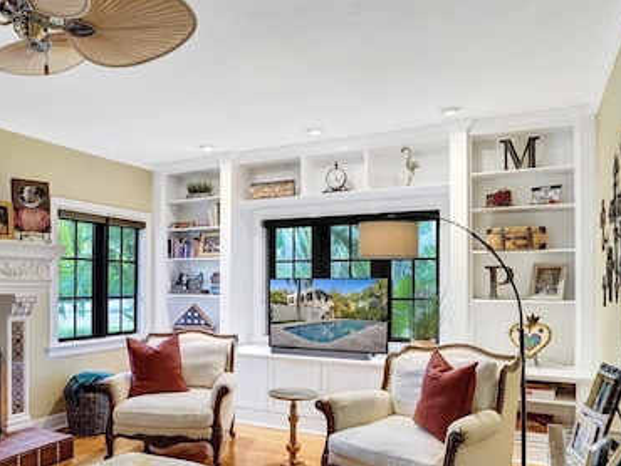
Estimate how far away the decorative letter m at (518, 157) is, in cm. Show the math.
Edge pixels: (498, 142), (538, 142)
True size ≈ 30.7 cm
Size in pixels = 538 − 498 = 40 px
Focal length ≈ 530 px
Distance from the camera = focal length × true size ÷ size in pixels = 530 × 30.7 ÷ 40 = 406.8 cm
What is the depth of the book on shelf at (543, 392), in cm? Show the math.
Edge pixels: (526, 388), (556, 392)
True size ≈ 21.6 cm
Size in pixels = √((556 − 526)² + (392 − 388)²) = 30 px
Distance from the camera = focal length × true size ÷ size in pixels = 530 × 21.6 ÷ 30 = 381.6 cm
